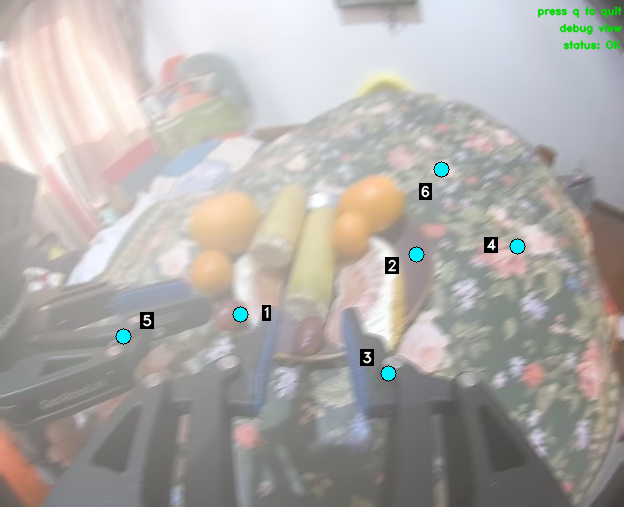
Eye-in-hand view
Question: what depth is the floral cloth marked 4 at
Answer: From where the picture was taken, the floral cloth marked 4 is about 0.194 meters away.

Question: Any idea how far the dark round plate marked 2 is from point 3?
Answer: Between the dark round plate marked 2 and point 3, the distance is 0.141 meters.

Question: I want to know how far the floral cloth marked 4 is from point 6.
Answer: The estimated distance from point 6 to the floral cloth marked 4 is 0.164 meters.

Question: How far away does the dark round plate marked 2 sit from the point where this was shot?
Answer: Judging by eye, the dark round plate marked 2 is 0.193 meters from the camera.

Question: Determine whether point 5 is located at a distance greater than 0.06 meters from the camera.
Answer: yes

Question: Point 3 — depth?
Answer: In camera coordinates, point 3 has a depth of 0.072 meters.

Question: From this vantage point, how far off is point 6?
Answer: Looking through the camera, point 6 is about 0.310 meters away.

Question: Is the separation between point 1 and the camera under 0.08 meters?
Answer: no

